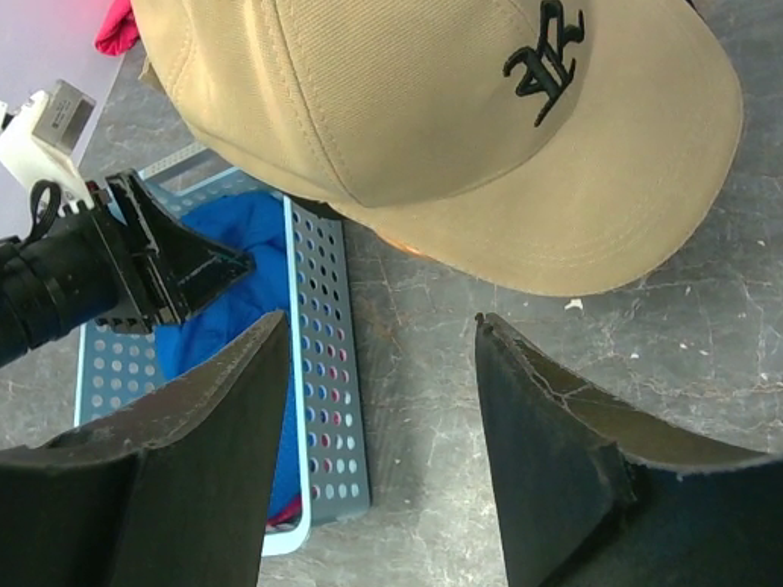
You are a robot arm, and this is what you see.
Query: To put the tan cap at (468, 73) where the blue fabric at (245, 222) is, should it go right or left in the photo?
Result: left
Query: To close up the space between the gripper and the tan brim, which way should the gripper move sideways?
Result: right
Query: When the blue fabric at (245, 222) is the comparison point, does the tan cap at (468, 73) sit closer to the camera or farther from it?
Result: closer
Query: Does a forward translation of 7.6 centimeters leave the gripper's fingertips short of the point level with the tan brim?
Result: yes
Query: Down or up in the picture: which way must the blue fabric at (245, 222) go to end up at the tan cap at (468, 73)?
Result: up
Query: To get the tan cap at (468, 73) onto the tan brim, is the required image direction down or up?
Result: down
